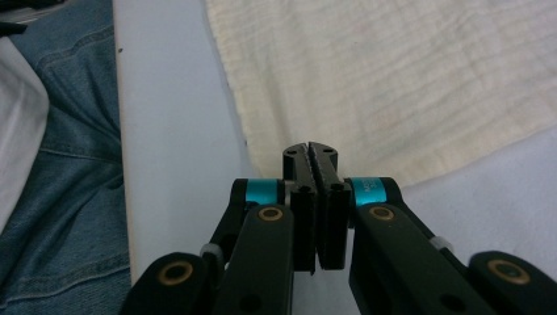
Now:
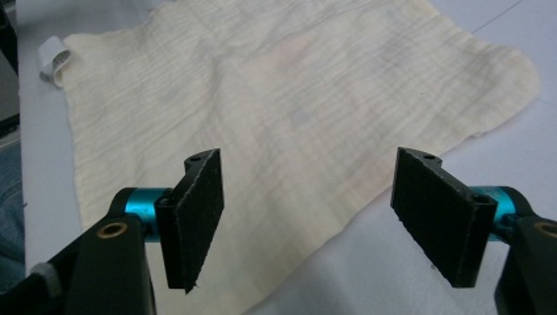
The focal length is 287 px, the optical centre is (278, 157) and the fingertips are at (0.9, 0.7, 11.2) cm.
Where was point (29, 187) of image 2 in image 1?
[125, 30]
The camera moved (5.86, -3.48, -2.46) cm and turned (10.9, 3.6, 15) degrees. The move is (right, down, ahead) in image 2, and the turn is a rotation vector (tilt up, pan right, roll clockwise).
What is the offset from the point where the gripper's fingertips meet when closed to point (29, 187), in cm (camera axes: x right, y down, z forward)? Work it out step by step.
Match in image 1: (125, 30)
Lens distortion: small
Without the rotation = (125, 30) rotated by (-10.9, -3.6, -15) degrees = (89, 131)
Shift in x = 89 - 29 = 60 px
Pixels from centre = 89 - 278 = -189 px
Depth = (focal length * move right - pixels from centre * move ahead) / shift = (287 * 5.86 - (-189) * (-2.46)) / 60 = (1681.82 - 464.94) / 60 = 1216.88 / 60 = 20.3 cm
Right of the camera ≈ -17.8 cm
Down from the camera ≈ 2.2 cm
Offset = (right, down, depth) - fingertips = (-17.8, 2.2, 20.3) - (0.9, 0.7, 11.2) = (-18.7, 1.5, 9.1) cm
Between the fingers? no
